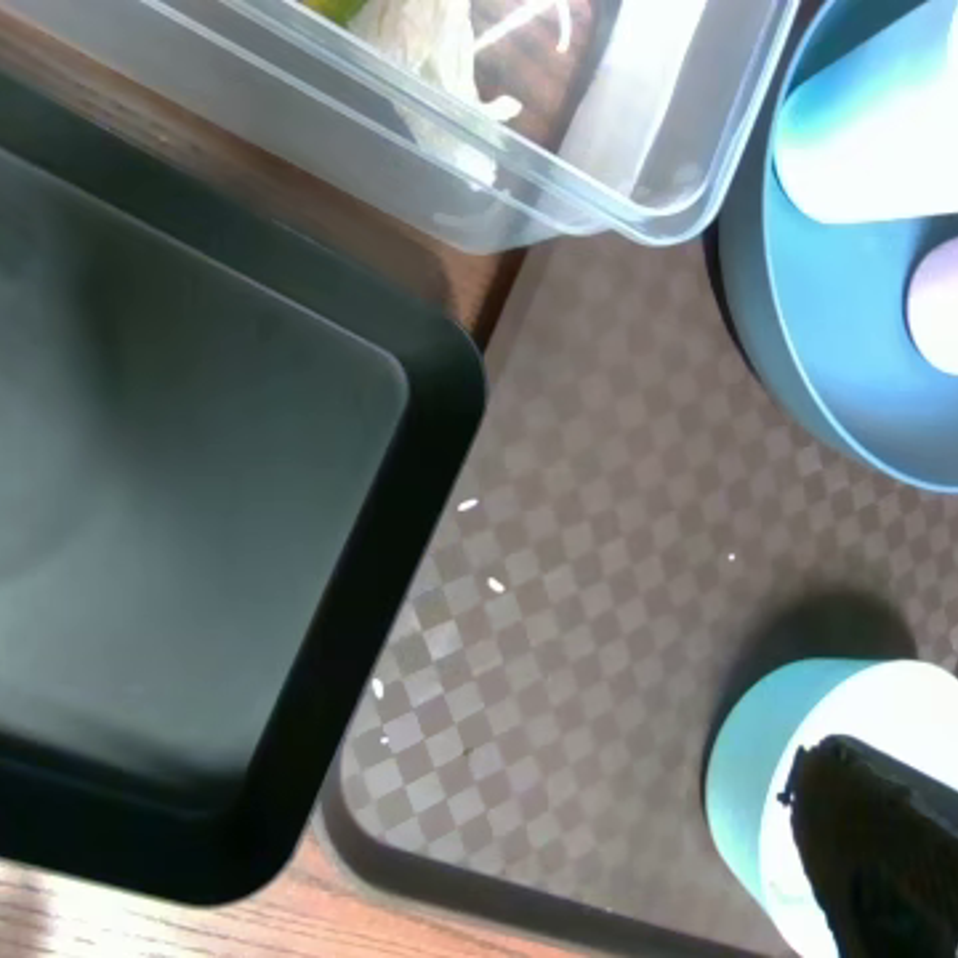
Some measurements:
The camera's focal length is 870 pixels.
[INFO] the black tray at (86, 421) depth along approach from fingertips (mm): 172
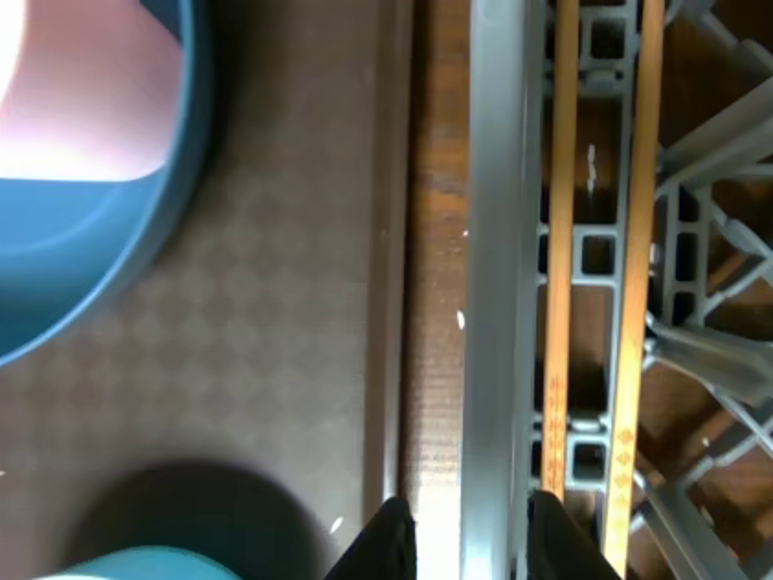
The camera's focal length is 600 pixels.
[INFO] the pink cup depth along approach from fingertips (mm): 71
